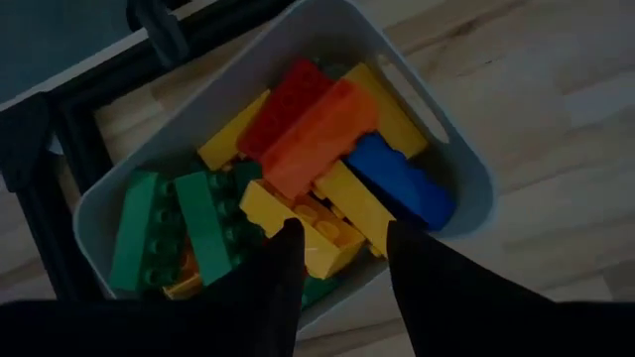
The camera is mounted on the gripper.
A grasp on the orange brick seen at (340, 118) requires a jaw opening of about 2.7 centimeters.
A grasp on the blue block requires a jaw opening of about 2.5 centimeters.
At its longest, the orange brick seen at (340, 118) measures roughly 6.5 centimeters.
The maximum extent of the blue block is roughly 6.0 centimeters.
